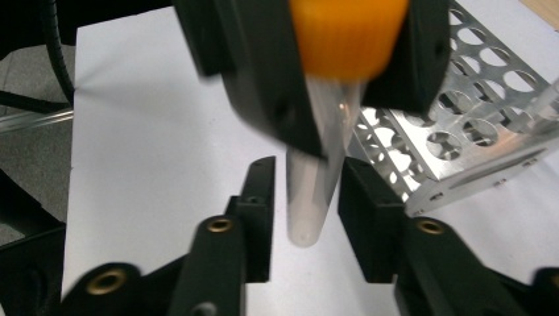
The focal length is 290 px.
camera range to the spot at pixel <166, 195> ... 0.235 meters.
farthest of the spot at pixel <20, 105> and the spot at pixel <459, 133> ... The spot at pixel <20, 105>.
depth at the spot at pixel <487, 232> ... 0.204 meters.
the spot at pixel <108, 123> distance to camera ... 0.275 meters.
